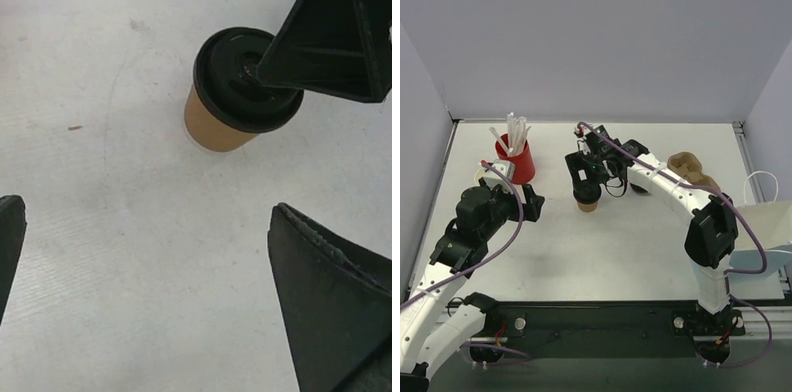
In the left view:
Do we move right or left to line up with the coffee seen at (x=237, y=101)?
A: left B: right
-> B
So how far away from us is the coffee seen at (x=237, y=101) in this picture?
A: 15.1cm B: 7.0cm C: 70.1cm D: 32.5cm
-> D
